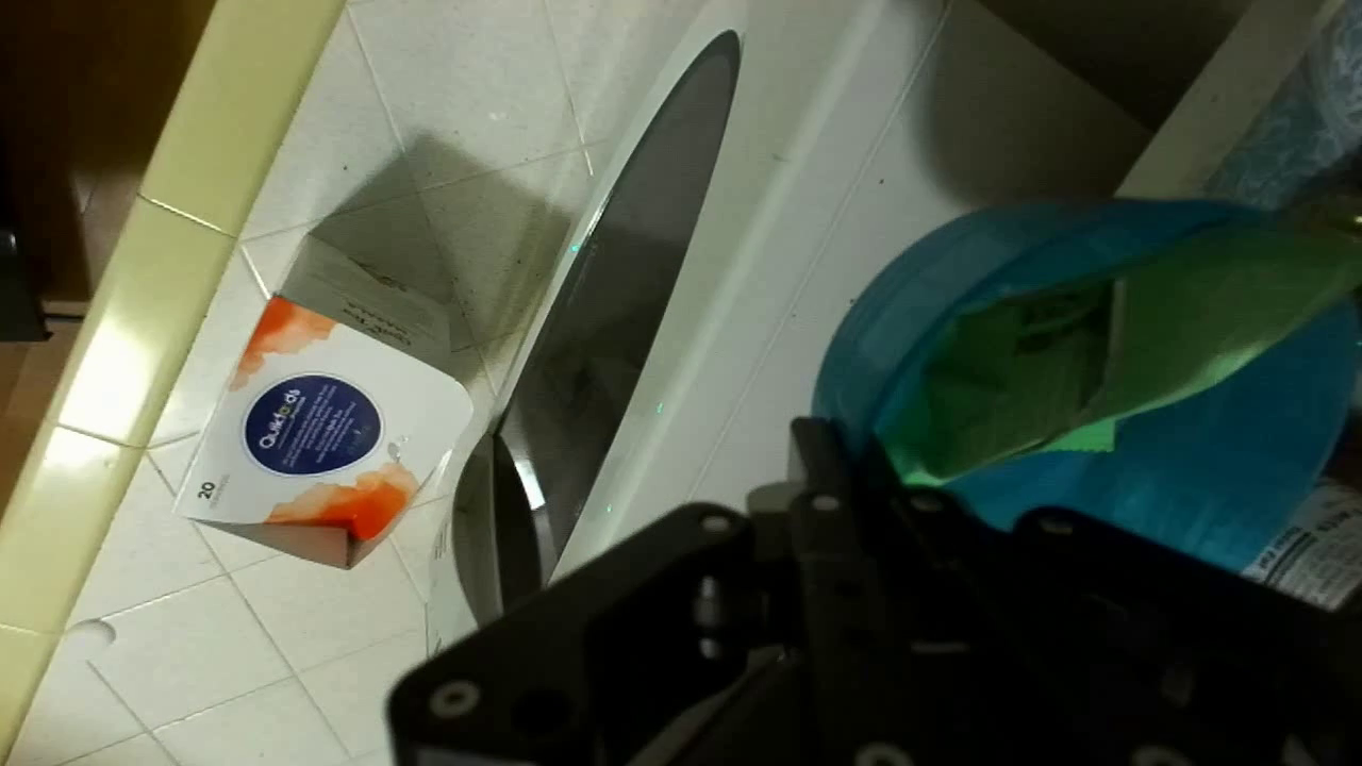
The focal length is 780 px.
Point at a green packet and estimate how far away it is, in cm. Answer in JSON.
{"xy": [1085, 352], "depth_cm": 14.9}
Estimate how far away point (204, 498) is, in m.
0.40
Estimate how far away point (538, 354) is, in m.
0.53
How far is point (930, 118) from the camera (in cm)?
28.8
